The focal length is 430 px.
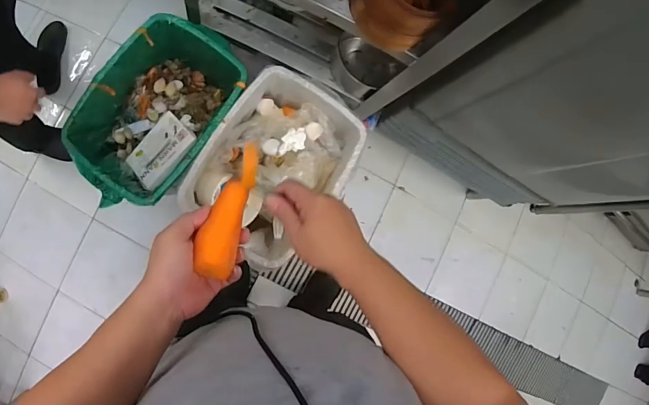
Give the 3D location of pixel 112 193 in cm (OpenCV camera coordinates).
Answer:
(-46.4, -1.6, 86.1)

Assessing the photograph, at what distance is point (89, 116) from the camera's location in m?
0.86

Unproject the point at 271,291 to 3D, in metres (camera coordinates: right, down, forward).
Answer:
(-0.173, 0.302, 1.425)

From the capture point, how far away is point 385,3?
0.56 metres

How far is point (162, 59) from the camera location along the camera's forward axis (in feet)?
3.31

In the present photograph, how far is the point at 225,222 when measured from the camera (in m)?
0.47

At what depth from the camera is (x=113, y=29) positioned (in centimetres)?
135.1

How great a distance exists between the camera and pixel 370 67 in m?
1.03

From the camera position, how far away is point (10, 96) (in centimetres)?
56.8

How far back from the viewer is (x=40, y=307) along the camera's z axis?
125.6cm

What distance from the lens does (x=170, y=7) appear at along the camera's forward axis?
146.8 cm

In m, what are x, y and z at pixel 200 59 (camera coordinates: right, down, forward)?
(-0.323, -0.384, 1.063)

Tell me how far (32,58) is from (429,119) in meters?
1.35

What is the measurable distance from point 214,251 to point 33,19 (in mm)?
1480
